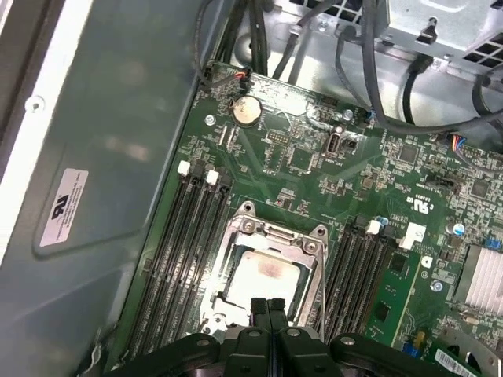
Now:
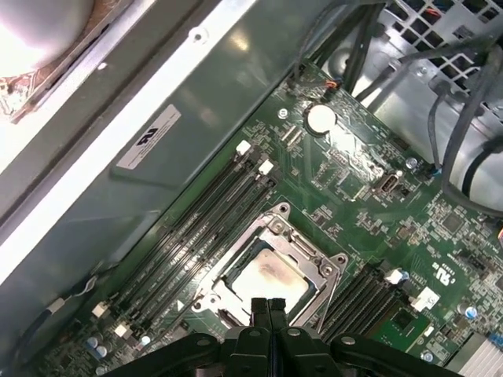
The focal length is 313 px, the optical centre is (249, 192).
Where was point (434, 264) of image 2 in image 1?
[408, 198]
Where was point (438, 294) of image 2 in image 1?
[423, 225]
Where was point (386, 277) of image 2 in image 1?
[367, 231]
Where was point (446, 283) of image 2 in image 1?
[425, 211]
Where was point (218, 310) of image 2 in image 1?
[227, 326]
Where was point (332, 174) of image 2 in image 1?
[279, 156]
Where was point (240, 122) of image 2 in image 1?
[174, 144]
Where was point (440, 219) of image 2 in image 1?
[396, 155]
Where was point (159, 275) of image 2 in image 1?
[160, 317]
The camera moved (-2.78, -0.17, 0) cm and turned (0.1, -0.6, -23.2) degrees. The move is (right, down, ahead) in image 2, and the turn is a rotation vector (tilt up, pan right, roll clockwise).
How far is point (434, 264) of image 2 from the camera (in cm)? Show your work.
In image 1: (408, 198)
Lens distortion: small
Without the rotation = (408, 198) rotated by (-0.1, 0.6, 23.2) degrees = (397, 262)
Shift in x = 397 - 434 = -37 px
Pixels from centre = 397 - 249 = 148 px
Depth = (focal length × move right - pixels from centre × move ahead) / shift = (313 × (-2.78) - 148 × 0) / (-37) = (-870.14 - 0) / (-37) = -870.14 / (-37) = 23.5 cm
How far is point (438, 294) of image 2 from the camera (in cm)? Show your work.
In image 1: (423, 225)
Lens distortion: small
Without the rotation = (423, 225) rotated by (-0.1, 0.6, 23.2) degrees = (400, 293)
Shift in x = 400 - 438 = -38 px
Pixels from centre = 400 - 249 = 151 px
Depth = (focal length × move right - pixels from centre × move ahead) / shift = (313 × (-2.78) - 151 × 0) / (-38) = (-870.14 - 0) / (-38) = -870.14 / (-38) = 22.9 cm
